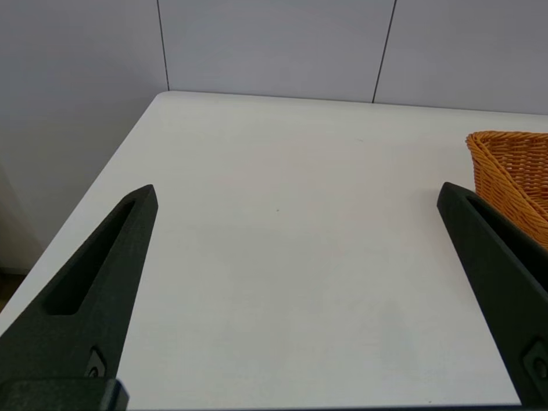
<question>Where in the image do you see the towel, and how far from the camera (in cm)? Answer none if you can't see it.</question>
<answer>none</answer>
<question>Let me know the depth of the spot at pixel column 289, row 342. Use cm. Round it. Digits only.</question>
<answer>32</answer>
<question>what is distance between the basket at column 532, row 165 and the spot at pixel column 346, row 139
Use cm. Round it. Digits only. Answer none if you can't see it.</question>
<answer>26</answer>
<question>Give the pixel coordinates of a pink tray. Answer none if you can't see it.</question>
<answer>none</answer>
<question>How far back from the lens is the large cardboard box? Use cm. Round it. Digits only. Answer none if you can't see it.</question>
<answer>none</answer>
